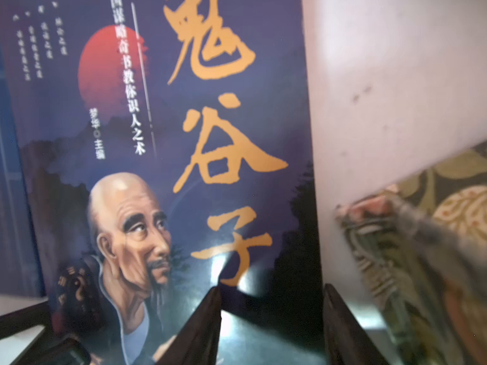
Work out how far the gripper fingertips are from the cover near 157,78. 10.4 cm
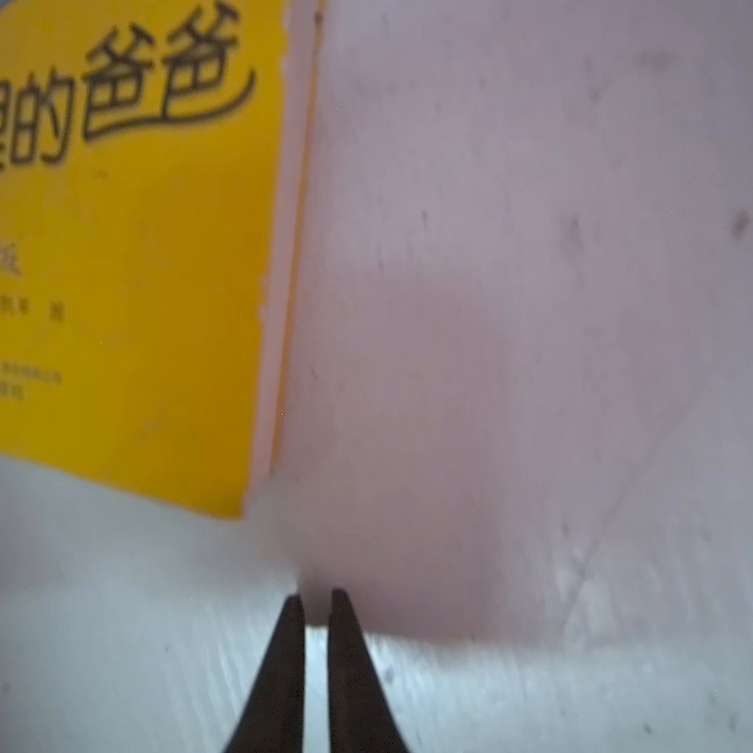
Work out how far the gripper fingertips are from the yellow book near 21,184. 10.5 cm
